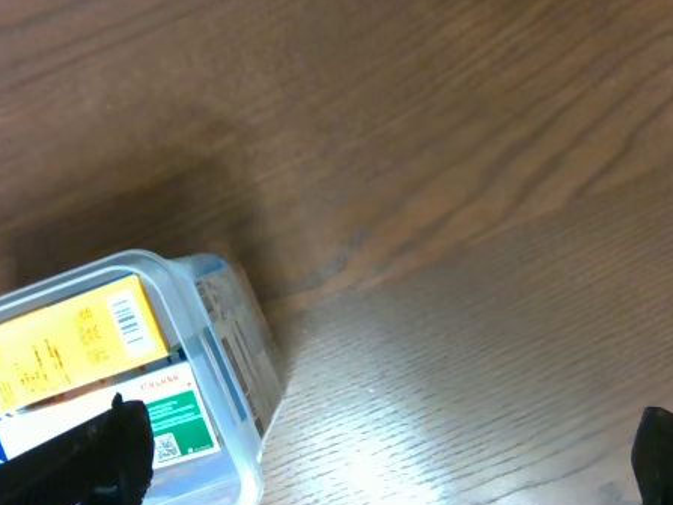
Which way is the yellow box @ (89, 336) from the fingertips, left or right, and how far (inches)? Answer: 5.4 inches left.
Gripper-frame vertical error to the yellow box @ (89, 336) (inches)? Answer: The gripper should go 2.0 inches down.
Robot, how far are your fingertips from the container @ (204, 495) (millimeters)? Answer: Approximately 207 millimeters.
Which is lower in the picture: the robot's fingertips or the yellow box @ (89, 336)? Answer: The robot's fingertips are lower in the picture.
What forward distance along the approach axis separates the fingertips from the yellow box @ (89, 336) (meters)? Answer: 0.113 meters in the pointing direction.
